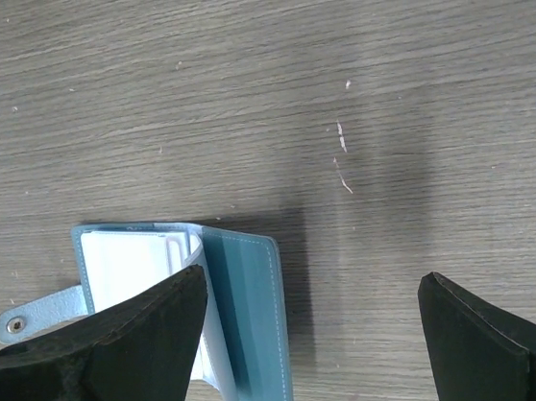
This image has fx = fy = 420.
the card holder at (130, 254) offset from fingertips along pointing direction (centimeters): 7
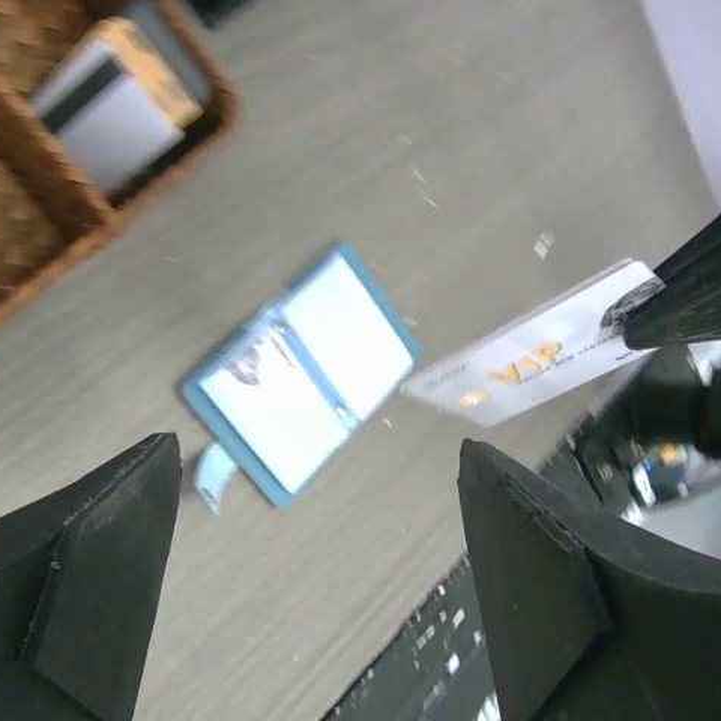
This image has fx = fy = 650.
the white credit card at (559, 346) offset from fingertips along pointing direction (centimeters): 6
